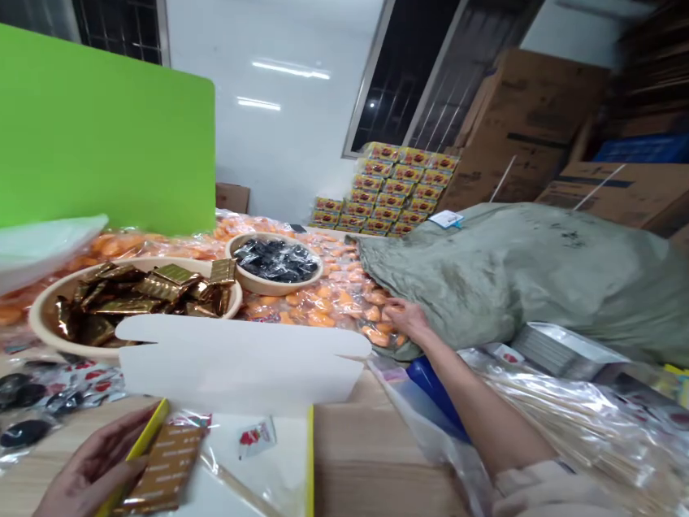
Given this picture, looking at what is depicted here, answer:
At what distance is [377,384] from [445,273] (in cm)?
39.9

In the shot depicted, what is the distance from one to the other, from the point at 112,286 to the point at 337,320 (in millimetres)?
455

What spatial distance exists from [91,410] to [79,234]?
1.435 feet

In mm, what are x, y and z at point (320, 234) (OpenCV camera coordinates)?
(-118, -146, 1152)

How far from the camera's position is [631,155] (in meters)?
1.87

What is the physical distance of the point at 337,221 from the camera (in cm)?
195.7

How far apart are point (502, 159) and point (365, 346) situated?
7.151 feet

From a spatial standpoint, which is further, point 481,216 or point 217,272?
point 481,216

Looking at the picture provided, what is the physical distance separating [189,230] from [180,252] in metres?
0.22

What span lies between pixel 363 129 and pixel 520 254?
2.08m

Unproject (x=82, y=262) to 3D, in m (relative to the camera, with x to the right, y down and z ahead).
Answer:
(-0.555, 0.011, 0.478)

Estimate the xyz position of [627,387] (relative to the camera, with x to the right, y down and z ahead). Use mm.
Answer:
(553, 337, 566)

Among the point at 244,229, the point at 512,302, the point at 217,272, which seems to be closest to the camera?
the point at 217,272

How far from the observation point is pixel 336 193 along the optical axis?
1.85 metres

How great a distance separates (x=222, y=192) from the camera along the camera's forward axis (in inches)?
76.21

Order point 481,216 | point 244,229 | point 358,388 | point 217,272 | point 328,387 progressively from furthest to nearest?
point 481,216, point 244,229, point 217,272, point 358,388, point 328,387

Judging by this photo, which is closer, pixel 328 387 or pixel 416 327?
pixel 328 387

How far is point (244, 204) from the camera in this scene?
1.99m

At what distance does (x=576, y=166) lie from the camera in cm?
192.6

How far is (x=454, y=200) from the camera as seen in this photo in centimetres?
203.7

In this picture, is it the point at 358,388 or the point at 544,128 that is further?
the point at 544,128

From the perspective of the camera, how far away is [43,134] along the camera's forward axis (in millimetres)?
646

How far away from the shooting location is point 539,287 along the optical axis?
0.57 metres
